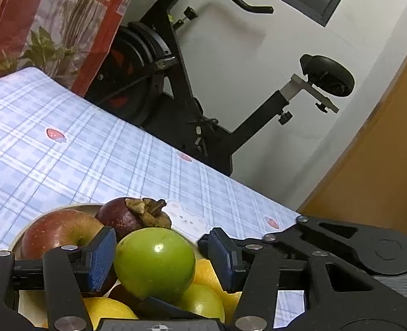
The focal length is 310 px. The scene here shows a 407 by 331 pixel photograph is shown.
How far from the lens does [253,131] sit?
108.5cm

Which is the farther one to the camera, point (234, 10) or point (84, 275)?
point (234, 10)

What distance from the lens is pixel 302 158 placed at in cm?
135.8

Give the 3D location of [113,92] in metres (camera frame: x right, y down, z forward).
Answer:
(-0.360, -0.299, 1.185)

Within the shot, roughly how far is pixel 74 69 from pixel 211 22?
677 mm

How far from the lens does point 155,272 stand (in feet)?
0.46

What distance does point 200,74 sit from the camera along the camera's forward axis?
4.528ft

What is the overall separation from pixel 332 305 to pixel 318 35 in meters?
1.35

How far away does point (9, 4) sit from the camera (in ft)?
1.92

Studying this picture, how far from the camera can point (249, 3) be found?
1.23 meters

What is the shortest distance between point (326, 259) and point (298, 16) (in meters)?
1.34

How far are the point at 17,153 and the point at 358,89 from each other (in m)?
1.33

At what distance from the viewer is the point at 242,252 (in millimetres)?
112

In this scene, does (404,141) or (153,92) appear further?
(153,92)

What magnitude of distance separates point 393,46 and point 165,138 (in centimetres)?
110.9

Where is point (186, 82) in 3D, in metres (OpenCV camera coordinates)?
(-0.059, -0.310, 1.117)

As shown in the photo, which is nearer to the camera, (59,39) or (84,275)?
(84,275)

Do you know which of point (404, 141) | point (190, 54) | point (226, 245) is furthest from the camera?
point (190, 54)

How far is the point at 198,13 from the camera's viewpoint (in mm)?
1312

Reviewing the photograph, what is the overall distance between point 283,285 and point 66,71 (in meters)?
1.04

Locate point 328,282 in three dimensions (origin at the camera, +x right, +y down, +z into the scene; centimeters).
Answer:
(3.7, 3.3, 7.9)

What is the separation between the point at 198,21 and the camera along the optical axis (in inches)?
52.02

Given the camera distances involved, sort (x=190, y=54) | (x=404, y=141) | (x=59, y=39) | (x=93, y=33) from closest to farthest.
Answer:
(x=404, y=141), (x=59, y=39), (x=93, y=33), (x=190, y=54)
